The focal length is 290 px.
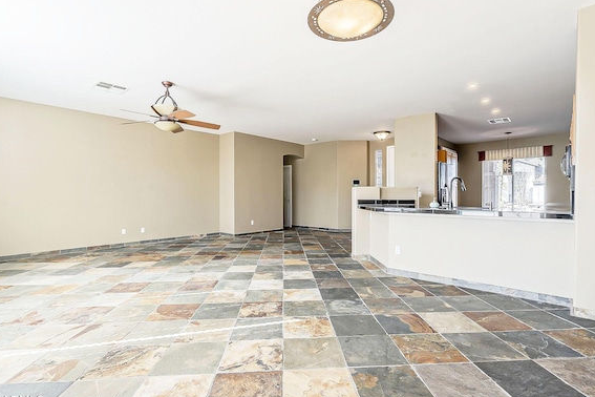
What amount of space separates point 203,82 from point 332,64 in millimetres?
2063

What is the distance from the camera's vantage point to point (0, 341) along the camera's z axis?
247 centimetres

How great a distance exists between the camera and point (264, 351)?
226cm

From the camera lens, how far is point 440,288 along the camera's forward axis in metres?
3.71

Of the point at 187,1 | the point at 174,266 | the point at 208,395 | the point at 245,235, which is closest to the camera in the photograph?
the point at 208,395

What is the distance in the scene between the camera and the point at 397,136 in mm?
6696

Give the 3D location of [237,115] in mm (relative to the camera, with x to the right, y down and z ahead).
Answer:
(-1330, -1864, 6512)

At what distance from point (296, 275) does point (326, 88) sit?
3074mm

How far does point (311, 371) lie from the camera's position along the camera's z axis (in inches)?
78.2

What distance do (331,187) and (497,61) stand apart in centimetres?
609

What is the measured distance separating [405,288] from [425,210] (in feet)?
3.61

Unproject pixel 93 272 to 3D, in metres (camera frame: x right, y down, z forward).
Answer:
(-3.17, 1.15, 4.62)

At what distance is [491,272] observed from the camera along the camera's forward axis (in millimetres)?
3565

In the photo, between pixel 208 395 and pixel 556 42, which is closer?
pixel 208 395

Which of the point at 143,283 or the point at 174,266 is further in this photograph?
the point at 174,266

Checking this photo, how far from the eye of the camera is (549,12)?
9.05 feet

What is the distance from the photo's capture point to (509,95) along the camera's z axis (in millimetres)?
5033

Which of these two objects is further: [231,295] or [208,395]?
[231,295]

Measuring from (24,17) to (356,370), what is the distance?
14.5ft

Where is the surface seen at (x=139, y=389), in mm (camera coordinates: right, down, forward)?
(-981, 1181, 1834)

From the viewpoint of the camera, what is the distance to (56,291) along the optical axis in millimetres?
3723

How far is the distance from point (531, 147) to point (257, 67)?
887 cm

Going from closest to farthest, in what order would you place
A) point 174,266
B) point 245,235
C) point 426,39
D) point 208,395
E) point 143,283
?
1. point 208,395
2. point 426,39
3. point 143,283
4. point 174,266
5. point 245,235
